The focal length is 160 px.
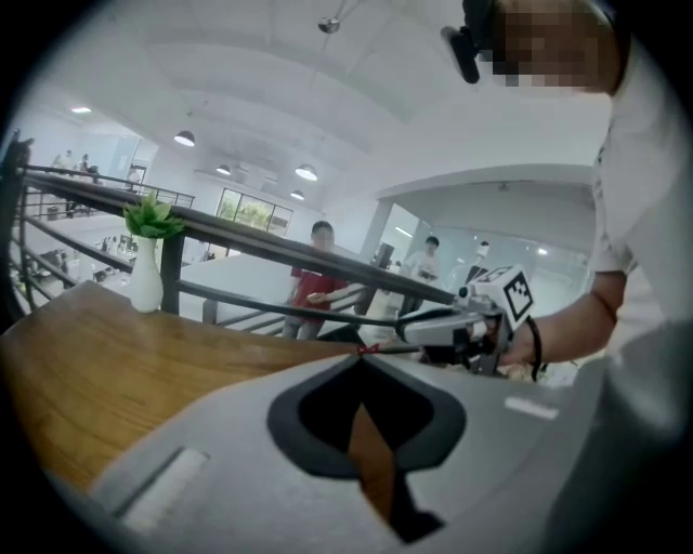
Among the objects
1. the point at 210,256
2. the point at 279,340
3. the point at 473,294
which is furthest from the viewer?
the point at 210,256

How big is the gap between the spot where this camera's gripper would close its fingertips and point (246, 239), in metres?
0.517

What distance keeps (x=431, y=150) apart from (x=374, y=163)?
1.972m

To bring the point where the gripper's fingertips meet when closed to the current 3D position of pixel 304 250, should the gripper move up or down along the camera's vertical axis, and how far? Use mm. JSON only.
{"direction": "up", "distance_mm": 143}

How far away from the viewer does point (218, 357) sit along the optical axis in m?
0.338

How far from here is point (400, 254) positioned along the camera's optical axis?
15.495 ft

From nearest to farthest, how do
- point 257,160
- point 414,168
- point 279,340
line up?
point 279,340 → point 414,168 → point 257,160

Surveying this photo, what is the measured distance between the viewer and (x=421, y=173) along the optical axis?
2.065 metres

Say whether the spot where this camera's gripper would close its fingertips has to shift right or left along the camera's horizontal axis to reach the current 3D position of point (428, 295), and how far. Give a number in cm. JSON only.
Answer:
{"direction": "right", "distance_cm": 44.7}

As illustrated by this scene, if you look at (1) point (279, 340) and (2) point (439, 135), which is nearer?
(1) point (279, 340)

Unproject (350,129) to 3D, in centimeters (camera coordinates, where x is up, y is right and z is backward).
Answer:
(368.7, -0.8, -328.9)

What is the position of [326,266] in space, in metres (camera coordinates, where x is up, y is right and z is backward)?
(0.034, -0.090, -0.604)

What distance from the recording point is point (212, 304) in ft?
5.594

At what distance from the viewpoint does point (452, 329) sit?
183 mm

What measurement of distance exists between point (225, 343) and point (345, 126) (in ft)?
15.857

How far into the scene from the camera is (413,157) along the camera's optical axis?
2294 mm

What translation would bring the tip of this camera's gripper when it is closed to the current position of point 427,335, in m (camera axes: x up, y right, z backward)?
(-0.025, 0.091, -0.084)

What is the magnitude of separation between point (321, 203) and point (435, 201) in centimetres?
450.9

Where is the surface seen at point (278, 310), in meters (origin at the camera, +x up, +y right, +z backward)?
(-0.132, -0.277, -0.595)

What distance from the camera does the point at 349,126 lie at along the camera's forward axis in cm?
318.3

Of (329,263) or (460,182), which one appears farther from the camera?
(460,182)

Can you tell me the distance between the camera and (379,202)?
3617 mm

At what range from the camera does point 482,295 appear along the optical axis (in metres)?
0.205

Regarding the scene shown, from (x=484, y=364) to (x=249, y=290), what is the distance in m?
2.407

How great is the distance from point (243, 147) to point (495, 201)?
8.162 m

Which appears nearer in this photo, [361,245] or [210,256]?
[361,245]

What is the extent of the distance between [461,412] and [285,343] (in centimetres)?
58.4
